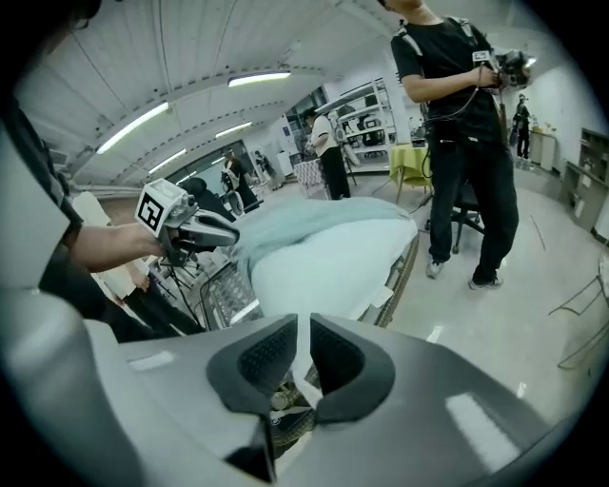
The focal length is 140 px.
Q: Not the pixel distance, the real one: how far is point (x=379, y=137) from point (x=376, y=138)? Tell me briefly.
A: Straight-line distance, point (x=379, y=137) to point (x=376, y=138): 8.6 cm.
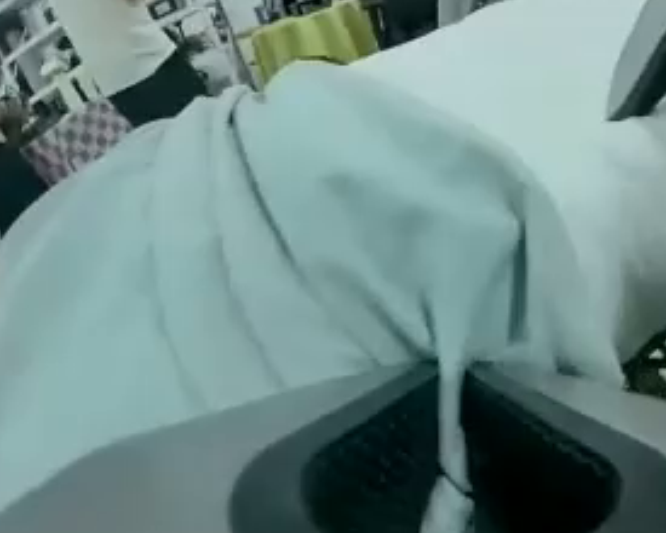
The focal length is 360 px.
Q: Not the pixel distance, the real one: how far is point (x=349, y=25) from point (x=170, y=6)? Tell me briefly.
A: Straight-line distance, point (x=349, y=25) to point (x=170, y=6): 201.1 cm.
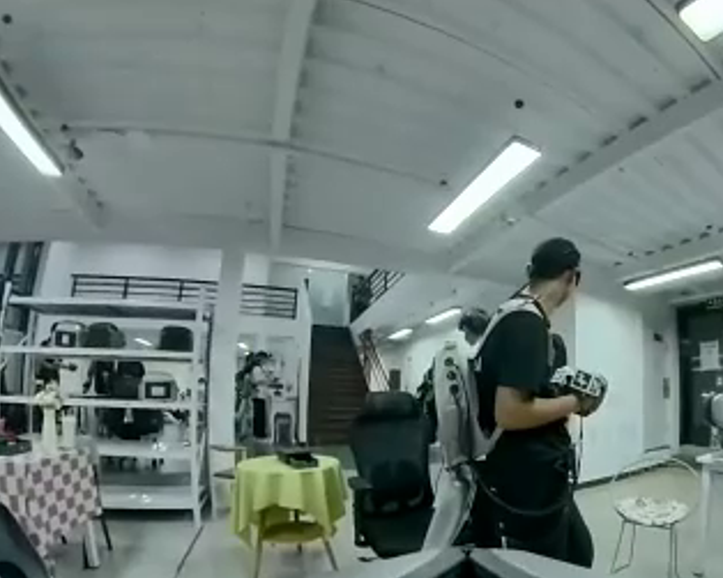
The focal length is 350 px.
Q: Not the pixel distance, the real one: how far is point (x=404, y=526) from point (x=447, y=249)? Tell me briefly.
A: Straight-line distance, point (x=404, y=526) to point (x=447, y=249): 328.8 cm.
